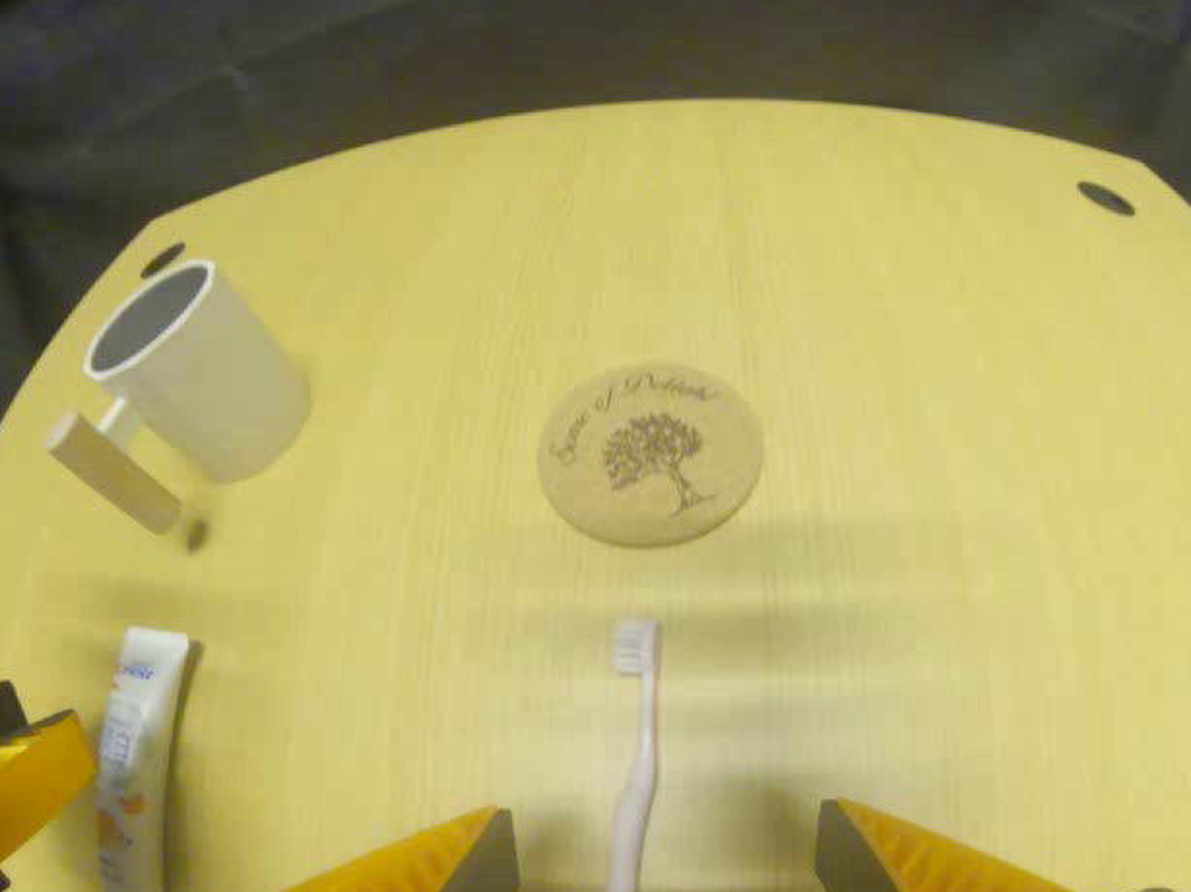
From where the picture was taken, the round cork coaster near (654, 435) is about 26 cm away.
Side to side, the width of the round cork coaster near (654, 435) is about 10 cm.
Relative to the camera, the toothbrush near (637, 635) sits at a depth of 23 cm.
